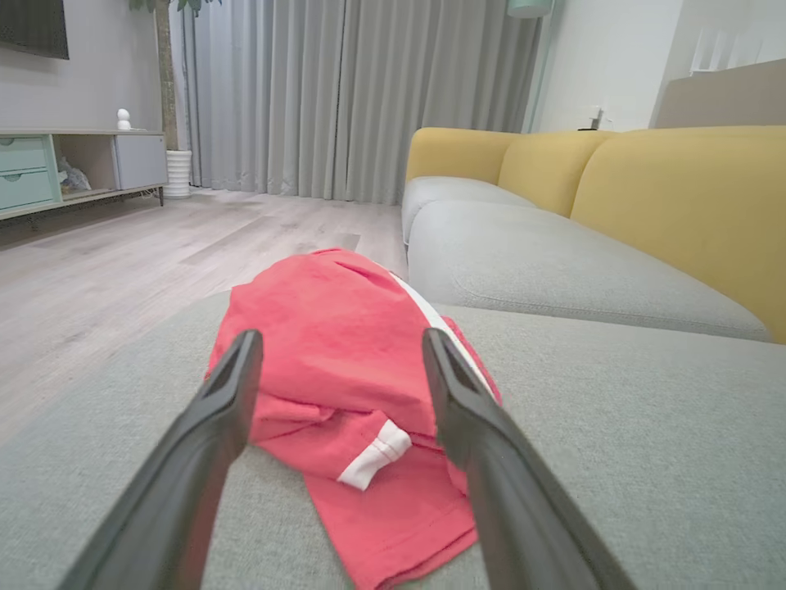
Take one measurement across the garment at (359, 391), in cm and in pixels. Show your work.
True size ≈ 22.2 cm
Edge pixels: (270, 266), (470, 546)
Size in the image = √((470 - 270)² + (546 - 266)²) = 344 px
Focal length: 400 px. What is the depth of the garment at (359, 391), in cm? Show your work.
Distance = focal length × true size / size in the image = 400 × 22.2 / 344 = 25.8 cm
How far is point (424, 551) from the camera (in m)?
0.193
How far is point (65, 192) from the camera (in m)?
2.140
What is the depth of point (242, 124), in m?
3.543
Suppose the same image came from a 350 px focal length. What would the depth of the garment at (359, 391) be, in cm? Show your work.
Distance = focal length × true size / size in the image = 350 × 22.2 / 344 = 22.6 cm
